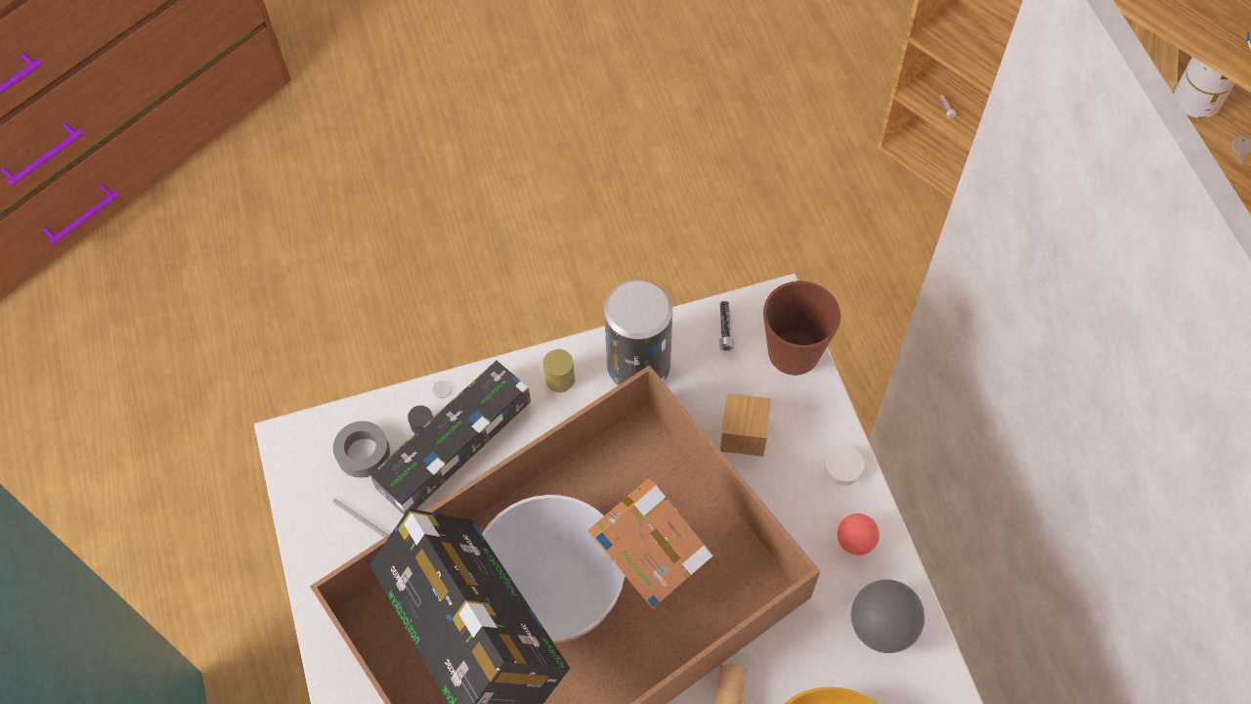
Question: In this picture, how far from the camera is the bolt at (725, 328)? Reply in plain English.
Answer: Approximately 1.42 metres.

Question: depth from camera for the bowl at (556, 562)
Reply in plain English.
Answer: About 1.31 metres from the camera.

Question: Not the pixel distance, the real one: how far is the bowl at (556, 562) from the coin at (442, 389)? Reply in plain English.
Answer: I'd say 0.22 metres.

Question: Can you tell how far the coin at (442, 389) is from the camera? Reply in plain English.
Answer: I'd estimate 1.40 metres.

Question: Depth reading at the ball at (887, 616)? Reply in plain English.
Answer: 1.22 metres.

